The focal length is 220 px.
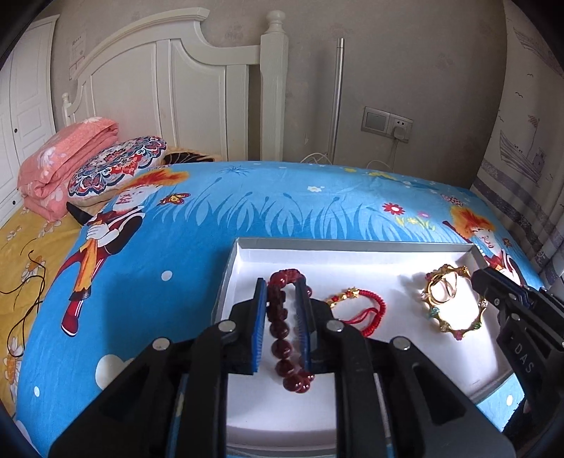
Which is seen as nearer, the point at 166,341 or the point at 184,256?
the point at 166,341

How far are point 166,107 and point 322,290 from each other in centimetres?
88.0

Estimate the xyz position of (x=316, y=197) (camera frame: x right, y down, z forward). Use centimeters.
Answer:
(5.1, -5.0, 31.1)

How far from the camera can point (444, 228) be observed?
27.4cm

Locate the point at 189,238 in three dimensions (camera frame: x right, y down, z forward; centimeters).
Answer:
(-10.4, 0.7, 23.3)

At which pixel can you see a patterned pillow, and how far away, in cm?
[116, 169], 43.5 cm

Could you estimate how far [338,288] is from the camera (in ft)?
0.605

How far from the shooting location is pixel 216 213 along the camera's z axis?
0.889 feet

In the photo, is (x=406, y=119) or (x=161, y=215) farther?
(x=406, y=119)

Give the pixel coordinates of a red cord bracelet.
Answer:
(360,307)

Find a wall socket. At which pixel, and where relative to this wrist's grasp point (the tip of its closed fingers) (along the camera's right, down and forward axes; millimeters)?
(388, 123), offset (355, -394, 464)

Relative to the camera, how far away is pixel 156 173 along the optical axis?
1.145ft

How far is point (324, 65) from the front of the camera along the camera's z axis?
0.529 m

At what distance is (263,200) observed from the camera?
0.972ft

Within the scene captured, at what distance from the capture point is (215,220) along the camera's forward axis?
0.858 ft

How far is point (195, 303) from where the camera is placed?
173 millimetres

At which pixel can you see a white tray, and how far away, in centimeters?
[247, 254], 19.6 centimeters

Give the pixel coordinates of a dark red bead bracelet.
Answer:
(282, 331)

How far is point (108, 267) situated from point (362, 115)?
2.467 ft

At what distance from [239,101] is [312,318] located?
2.402 feet

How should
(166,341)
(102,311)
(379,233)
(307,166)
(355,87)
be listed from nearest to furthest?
(166,341) < (102,311) < (379,233) < (307,166) < (355,87)

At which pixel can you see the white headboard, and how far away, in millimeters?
(197, 106), 652 millimeters

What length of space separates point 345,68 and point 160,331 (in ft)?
2.504
